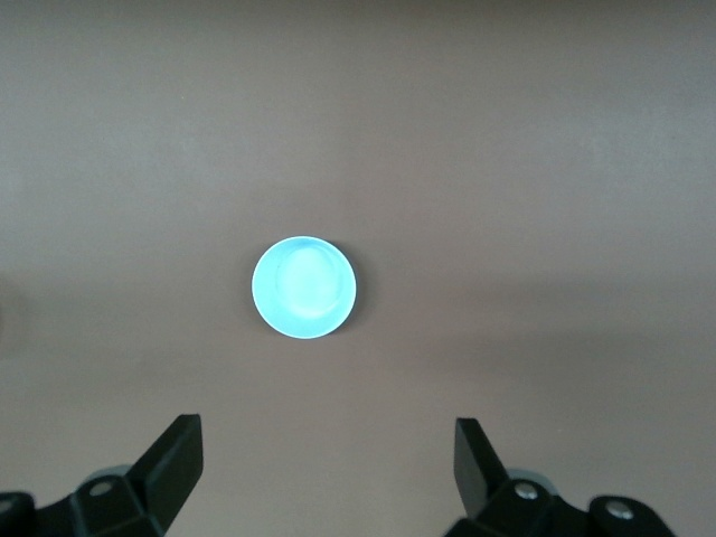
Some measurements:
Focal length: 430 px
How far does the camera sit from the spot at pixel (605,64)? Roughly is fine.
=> About 49cm from the camera.
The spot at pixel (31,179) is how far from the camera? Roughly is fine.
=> Roughly 53cm from the viewpoint.
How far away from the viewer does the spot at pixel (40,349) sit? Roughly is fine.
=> That's 56cm.
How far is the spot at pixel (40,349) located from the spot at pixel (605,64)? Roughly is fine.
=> It comes to 78cm.
